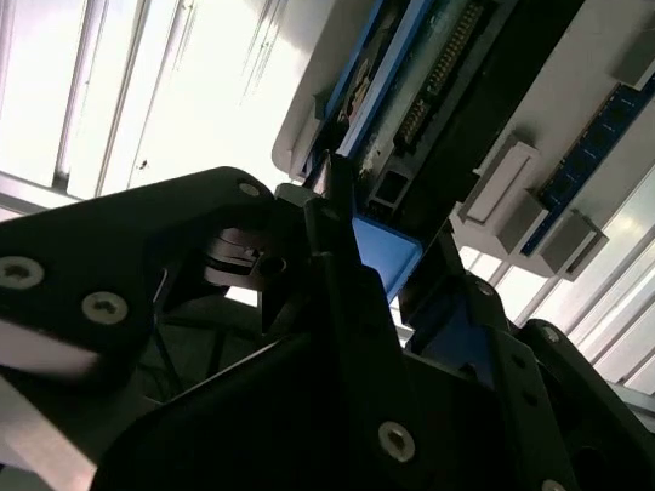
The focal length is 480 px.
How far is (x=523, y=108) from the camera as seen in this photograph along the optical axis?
0.851ft

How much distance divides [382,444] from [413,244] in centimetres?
6.4

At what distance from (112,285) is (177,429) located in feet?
0.07

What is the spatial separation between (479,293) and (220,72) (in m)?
0.20

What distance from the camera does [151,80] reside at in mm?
258

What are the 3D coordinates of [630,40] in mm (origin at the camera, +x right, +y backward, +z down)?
(160, -242, -108)

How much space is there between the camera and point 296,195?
0.402 ft

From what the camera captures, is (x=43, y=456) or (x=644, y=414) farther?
(x=644, y=414)

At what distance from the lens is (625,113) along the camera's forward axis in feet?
0.79

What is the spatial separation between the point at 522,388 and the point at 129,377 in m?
0.07

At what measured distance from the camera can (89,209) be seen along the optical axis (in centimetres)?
8.2

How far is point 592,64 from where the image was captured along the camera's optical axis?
0.25m

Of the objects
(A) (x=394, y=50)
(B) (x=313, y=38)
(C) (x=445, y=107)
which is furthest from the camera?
(B) (x=313, y=38)

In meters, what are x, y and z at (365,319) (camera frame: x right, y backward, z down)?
(0.007, -0.083, 0.013)

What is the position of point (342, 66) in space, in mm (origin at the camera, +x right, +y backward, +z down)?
(8, -250, -94)

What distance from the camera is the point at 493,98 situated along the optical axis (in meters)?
0.11

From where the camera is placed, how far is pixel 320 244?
0.327ft

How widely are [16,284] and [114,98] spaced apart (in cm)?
22.8

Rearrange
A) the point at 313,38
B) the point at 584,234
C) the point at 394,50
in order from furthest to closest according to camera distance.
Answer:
the point at 584,234 → the point at 313,38 → the point at 394,50

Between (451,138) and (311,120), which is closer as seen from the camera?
(451,138)

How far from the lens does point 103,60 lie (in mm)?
252

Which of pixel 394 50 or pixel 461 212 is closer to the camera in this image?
pixel 394 50

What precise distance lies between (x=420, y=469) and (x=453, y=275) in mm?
68
